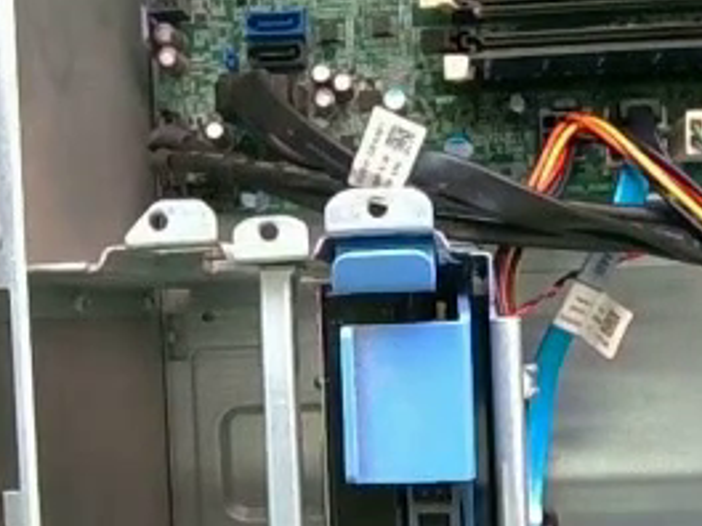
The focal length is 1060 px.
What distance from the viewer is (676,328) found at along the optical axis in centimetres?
32.2

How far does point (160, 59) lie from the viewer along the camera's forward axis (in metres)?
0.315

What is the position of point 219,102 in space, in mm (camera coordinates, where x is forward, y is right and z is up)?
(288, -35, 43)

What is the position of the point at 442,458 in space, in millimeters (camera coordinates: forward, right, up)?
(170, 15, -32)

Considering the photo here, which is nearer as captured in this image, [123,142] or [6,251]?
[6,251]

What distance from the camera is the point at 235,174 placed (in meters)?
0.267

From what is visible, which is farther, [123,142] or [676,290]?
[676,290]

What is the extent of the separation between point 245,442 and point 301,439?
156 mm

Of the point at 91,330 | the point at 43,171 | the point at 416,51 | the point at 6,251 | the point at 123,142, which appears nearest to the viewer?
the point at 6,251

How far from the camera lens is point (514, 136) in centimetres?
30.9

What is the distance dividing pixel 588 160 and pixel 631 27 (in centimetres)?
3.9

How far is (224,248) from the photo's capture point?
0.178 metres

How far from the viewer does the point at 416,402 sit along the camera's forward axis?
171mm

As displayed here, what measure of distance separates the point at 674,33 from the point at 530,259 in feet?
0.278

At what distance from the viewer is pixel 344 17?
0.317 m

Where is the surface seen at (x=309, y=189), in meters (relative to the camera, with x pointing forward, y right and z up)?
(0.257, -0.010, 0.017)

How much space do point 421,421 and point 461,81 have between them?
146 millimetres

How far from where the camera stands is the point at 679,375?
321 millimetres

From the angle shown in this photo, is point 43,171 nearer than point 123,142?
Yes

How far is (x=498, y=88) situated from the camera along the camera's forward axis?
30.9 cm

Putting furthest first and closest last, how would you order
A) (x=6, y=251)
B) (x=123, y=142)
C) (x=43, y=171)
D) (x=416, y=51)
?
1. (x=416, y=51)
2. (x=123, y=142)
3. (x=43, y=171)
4. (x=6, y=251)

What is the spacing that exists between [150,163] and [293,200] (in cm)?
6.8

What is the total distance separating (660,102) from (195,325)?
6.12 inches
